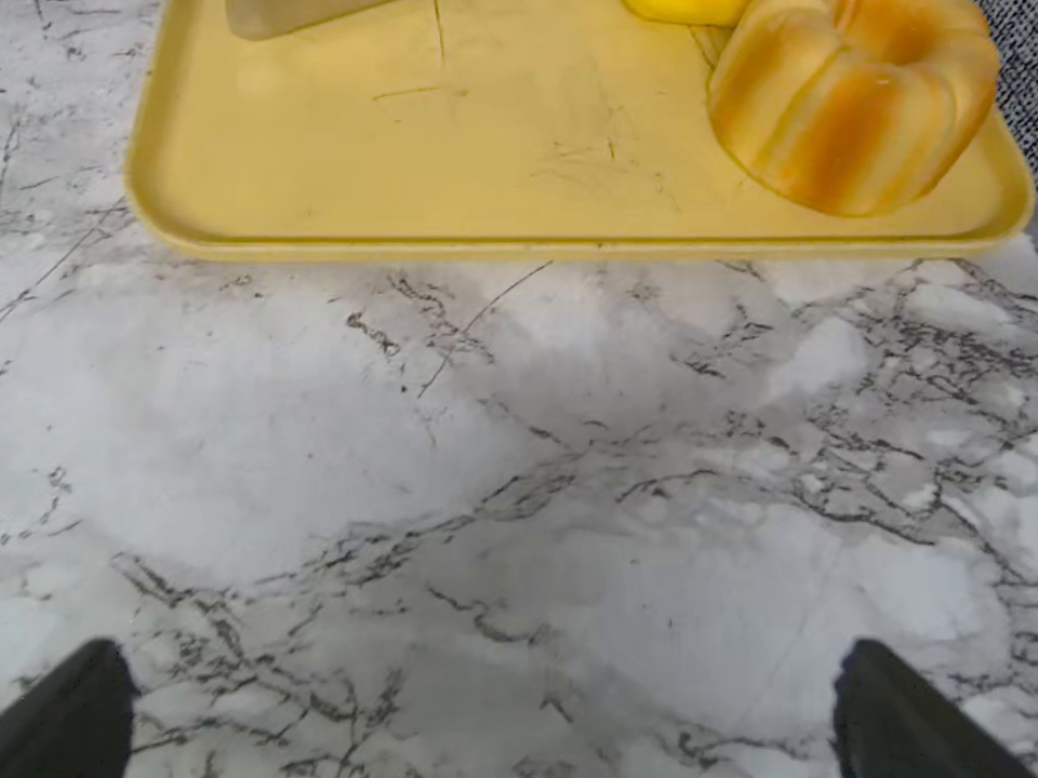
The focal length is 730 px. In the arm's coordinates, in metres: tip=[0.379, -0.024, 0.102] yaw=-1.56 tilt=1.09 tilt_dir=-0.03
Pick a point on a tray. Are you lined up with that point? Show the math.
Tray: pixel (484, 187)
Spot straight below the gripper: (471, 759)
Offset right in the image ≈ 0.001 m
Offset up in the image ≈ 0.157 m
Image right, in the arm's axes = (cos(yaw), sin(yaw)) = (cos(-1.56), sin(-1.56)) = (0.011, -1.000)
Image up, in the arm's axes = (-sin(yaw), cos(yaw)) = (1.000, 0.011)
Move = offset right × image right + offset up × image up = 0.001 × (0.011, -1.000) + 0.157 × (1.000, 0.011) = (0.157, 0.001) m
New position = tip + move = (0.379, -0.024) + (0.157, 0.001) = (0.536, -0.023) m
Distance to move = √(0.157² + 0.001²) = 0.157 m
Lined up (within 0.02 m)? 0.157 ≥ 0.02, so no
